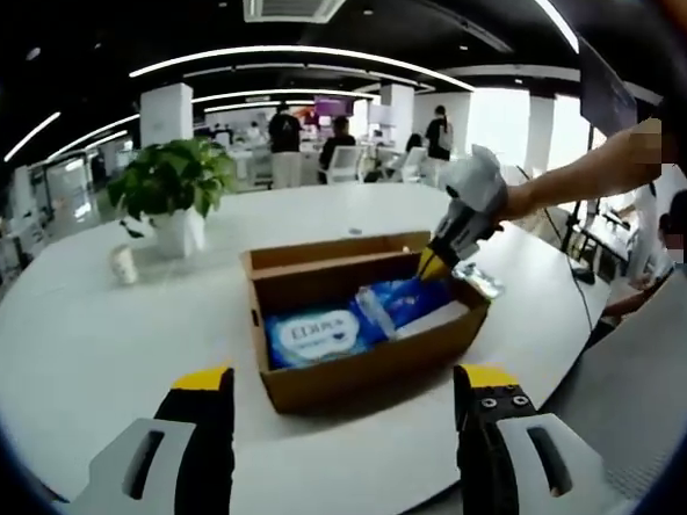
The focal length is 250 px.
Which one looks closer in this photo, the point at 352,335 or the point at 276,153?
the point at 352,335

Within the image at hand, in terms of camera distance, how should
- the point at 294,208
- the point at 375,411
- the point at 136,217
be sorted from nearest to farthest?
the point at 375,411 < the point at 136,217 < the point at 294,208

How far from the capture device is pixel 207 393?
0.07m

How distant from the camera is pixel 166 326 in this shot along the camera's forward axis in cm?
33.6

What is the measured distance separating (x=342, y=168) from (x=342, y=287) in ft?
8.92

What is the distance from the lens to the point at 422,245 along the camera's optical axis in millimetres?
435

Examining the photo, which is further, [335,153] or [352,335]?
[335,153]

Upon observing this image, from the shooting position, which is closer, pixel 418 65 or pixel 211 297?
pixel 211 297

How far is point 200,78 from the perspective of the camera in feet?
12.60

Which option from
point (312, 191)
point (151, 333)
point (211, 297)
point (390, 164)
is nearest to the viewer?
point (151, 333)

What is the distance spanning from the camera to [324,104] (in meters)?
3.06

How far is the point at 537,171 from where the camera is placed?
3188 mm

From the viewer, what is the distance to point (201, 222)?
598mm

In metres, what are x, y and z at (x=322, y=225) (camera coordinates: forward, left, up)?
(0.732, 0.064, 0.095)

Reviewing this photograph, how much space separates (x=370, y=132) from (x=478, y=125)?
2.96 m

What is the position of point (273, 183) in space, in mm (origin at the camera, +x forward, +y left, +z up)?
(3023, 913, 960)

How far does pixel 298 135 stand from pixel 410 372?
2994 millimetres

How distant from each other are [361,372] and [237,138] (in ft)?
21.38

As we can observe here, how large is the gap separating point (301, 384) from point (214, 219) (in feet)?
2.45

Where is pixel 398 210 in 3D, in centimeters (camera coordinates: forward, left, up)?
(89.5, -20.5, 17.6)

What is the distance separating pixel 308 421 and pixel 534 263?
715 mm

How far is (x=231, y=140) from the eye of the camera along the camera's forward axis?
5.17m

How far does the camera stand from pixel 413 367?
0.28 m
